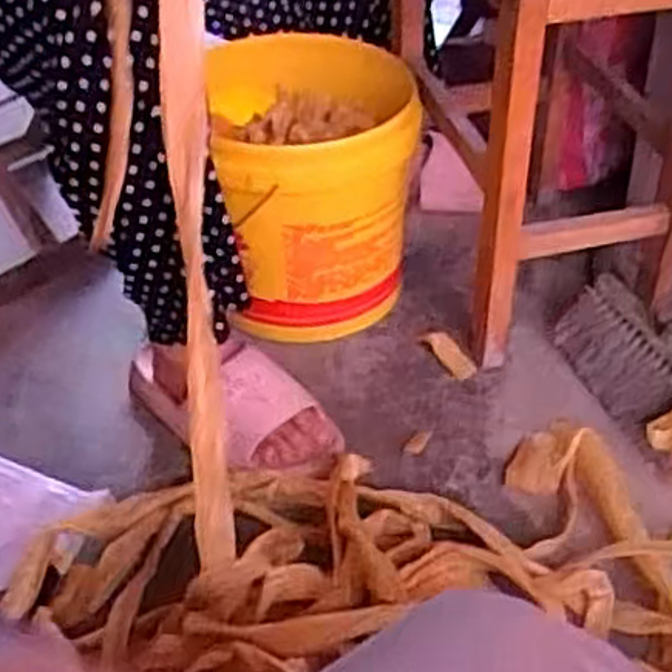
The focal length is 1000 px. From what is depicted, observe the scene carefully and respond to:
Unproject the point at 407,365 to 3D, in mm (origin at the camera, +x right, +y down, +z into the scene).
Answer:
(76, 31, 1058)

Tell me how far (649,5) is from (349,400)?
0.467 m

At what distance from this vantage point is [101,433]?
1.001 metres

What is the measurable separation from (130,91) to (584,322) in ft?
1.637

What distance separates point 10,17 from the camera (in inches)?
30.52

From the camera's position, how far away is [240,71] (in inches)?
43.32

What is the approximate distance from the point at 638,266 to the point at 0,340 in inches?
27.93

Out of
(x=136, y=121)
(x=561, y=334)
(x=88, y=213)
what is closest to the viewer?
(x=136, y=121)

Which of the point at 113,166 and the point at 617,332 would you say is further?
the point at 617,332

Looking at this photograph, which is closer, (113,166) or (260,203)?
(113,166)

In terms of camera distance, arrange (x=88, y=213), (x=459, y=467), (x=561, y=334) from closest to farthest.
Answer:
(x=88, y=213)
(x=459, y=467)
(x=561, y=334)

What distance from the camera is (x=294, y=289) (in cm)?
105.1

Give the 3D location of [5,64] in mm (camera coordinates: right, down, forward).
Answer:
(-262, -216, 833)

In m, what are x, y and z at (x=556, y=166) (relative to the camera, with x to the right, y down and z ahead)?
(0.292, -0.224, 1.313)

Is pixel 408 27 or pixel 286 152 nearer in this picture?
pixel 286 152

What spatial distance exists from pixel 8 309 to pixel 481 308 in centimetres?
51.9

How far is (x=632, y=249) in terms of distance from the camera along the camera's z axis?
1090 millimetres

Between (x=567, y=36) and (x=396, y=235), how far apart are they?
0.985ft

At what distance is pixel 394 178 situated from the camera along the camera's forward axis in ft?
3.219

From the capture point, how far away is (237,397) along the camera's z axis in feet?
3.021

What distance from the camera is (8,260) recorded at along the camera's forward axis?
1.178 meters

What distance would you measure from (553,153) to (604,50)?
0.169m

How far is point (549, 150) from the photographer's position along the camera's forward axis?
4.252 ft
